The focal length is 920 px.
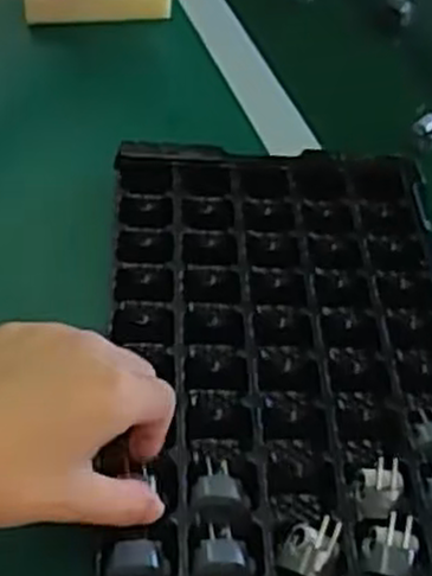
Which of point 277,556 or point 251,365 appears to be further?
point 251,365

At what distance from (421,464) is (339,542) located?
0.207ft

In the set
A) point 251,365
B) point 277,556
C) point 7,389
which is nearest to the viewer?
point 7,389

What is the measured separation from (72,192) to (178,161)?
0.417ft

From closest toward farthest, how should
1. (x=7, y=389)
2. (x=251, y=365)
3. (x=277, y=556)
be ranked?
(x=7, y=389) < (x=277, y=556) < (x=251, y=365)

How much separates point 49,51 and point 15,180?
12.1 centimetres

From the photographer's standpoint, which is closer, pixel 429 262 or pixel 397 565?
pixel 397 565

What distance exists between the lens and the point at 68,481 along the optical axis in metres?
0.371

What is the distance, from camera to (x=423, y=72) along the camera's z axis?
1196 millimetres

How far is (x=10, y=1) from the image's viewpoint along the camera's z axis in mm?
728

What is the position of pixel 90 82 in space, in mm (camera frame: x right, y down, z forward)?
(-100, -164, 735)

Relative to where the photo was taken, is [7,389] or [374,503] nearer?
[7,389]

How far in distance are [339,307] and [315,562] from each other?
175 millimetres

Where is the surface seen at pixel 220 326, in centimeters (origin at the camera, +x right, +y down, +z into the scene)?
(0.3, 2.2, 51.7)

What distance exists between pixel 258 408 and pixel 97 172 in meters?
0.298

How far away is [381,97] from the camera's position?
124.0cm

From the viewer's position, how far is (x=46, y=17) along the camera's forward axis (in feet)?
2.462

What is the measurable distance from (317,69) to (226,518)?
902 millimetres

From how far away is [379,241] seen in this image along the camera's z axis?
0.579 meters

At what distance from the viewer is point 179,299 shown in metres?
0.511

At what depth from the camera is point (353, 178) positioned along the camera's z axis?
1.979 feet

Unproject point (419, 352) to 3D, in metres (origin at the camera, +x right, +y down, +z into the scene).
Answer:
(0.118, 0.037, 0.530)

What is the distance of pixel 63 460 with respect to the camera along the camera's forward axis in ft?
1.207
